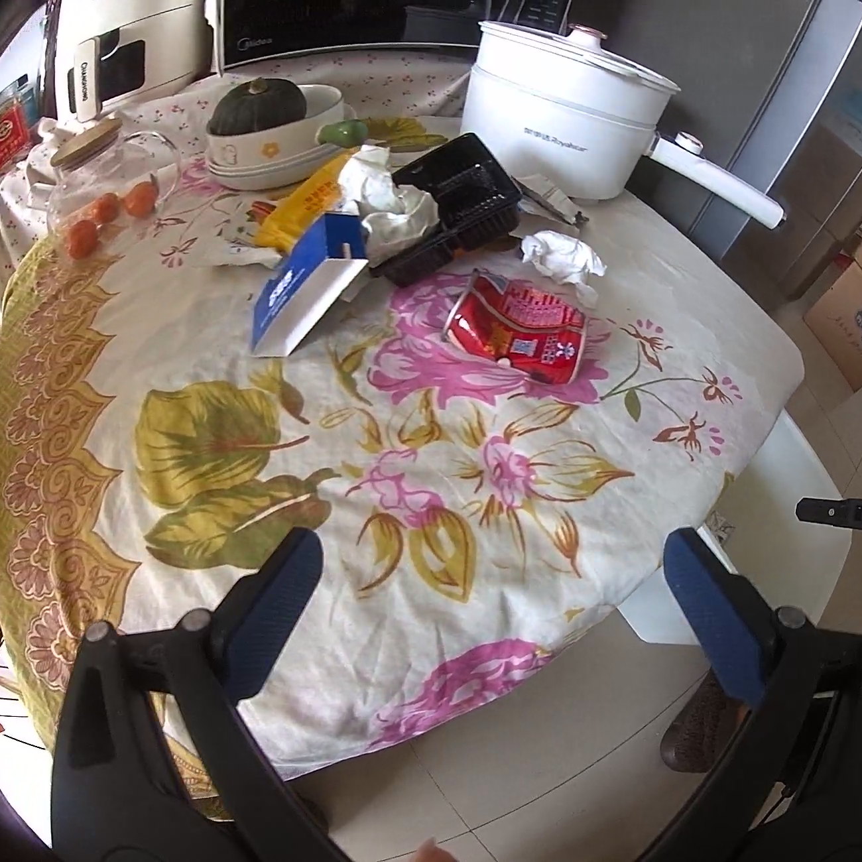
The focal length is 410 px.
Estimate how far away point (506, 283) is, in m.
0.247
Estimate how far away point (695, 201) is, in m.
0.509
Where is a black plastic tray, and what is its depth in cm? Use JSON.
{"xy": [477, 199], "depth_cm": 28.0}
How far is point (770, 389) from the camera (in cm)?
32.2
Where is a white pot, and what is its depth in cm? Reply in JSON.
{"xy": [562, 109], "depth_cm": 30.0}
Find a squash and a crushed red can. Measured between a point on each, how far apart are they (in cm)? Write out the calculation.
Squash: pixel (264, 103), depth ~ 24.9 cm
Crushed red can: pixel (503, 321), depth ~ 24.2 cm
Gap in the image plane ~ 32.1 cm
Depth gap = 24.9 - 24.2 = 0.7 cm
Total distance = sqrt(gap in the image plane**2 + depth gap**2) = sqrt(32.1**2 + 0.7**2) = 32.1 cm
